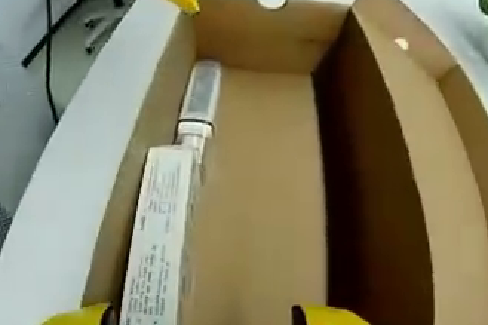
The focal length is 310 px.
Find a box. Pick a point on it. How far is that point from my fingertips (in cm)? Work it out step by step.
Where the fingertips would meet: pixel (229, 298), depth ≈ 12.8 cm
Box: pixel (157, 287), depth ≈ 14.2 cm
Forward = object depth − fingertip depth = 14.2 − 12.8 = 1.4 cm
Right of the fingertips ≈ -3.3 cm
Down from the fingertips ≈ 0.0 cm
Straight-line distance = √(forward² + right² + down²) = √(1.4² + (-3.3)² + 0.0²) = 3.6 cm
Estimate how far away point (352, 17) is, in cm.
23.2
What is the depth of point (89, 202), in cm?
24.5
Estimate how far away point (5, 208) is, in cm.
26.0
